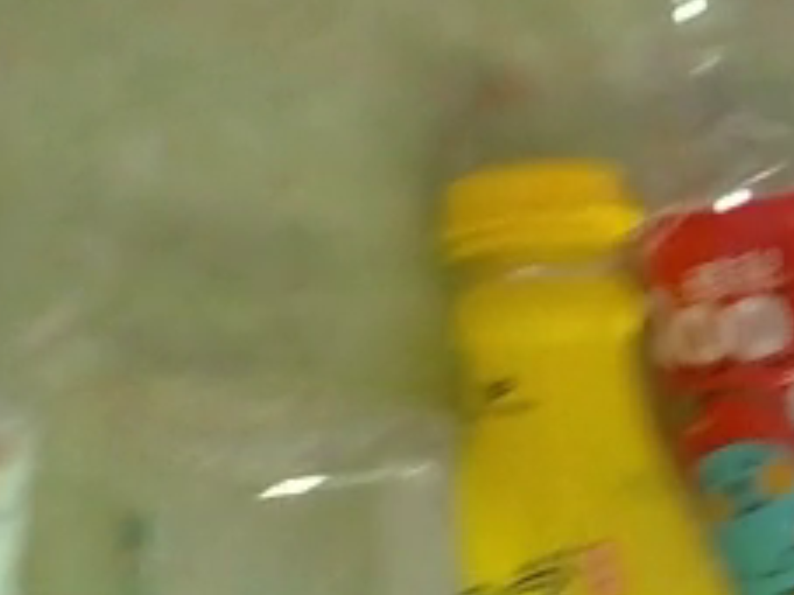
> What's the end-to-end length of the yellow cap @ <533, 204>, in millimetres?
43 millimetres
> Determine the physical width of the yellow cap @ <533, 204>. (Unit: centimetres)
2.0 centimetres
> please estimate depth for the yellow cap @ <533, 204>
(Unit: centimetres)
30.1 centimetres
